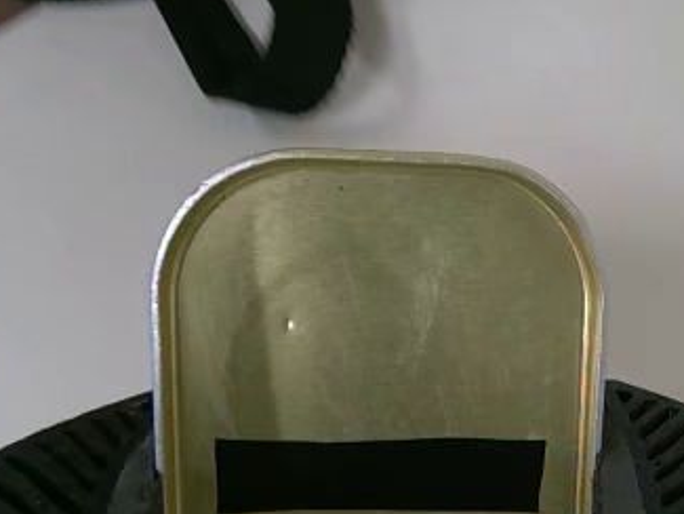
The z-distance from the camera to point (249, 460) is 10 centimeters.
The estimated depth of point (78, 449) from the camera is 10 centimeters.
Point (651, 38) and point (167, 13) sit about 15 centimeters from each other.
